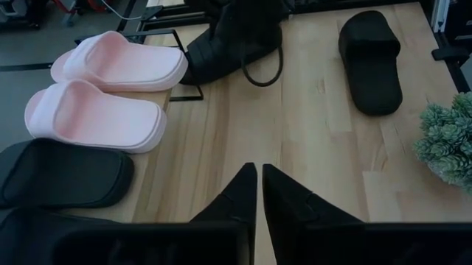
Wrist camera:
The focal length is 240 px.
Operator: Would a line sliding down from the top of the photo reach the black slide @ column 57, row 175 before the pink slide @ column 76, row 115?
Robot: no
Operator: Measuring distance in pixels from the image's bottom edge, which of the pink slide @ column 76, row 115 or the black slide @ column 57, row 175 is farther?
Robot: the pink slide
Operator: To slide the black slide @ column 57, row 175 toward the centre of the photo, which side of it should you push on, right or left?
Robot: left
